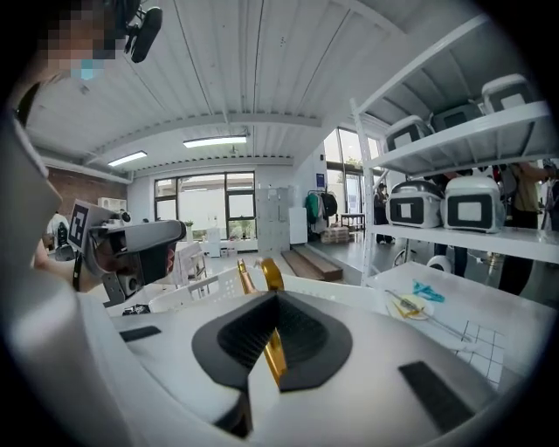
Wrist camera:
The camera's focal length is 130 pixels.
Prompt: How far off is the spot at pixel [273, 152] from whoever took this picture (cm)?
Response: The spot at pixel [273, 152] has a depth from the camera of 316.4 cm.

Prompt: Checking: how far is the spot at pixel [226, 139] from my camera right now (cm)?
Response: The distance between the lens and the spot at pixel [226, 139] is 182.0 cm.

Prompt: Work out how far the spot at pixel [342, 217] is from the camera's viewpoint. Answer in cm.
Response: The camera sees the spot at pixel [342, 217] at a depth of 336.1 cm.

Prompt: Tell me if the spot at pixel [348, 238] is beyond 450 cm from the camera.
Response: Nope.

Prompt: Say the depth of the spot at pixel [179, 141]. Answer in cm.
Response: From the viewpoint of this photo, the spot at pixel [179, 141] is 208.3 cm away.

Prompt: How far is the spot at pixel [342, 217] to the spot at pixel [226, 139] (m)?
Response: Going straight from the spot at pixel [342, 217] to the spot at pixel [226, 139] covers 3.207 m.

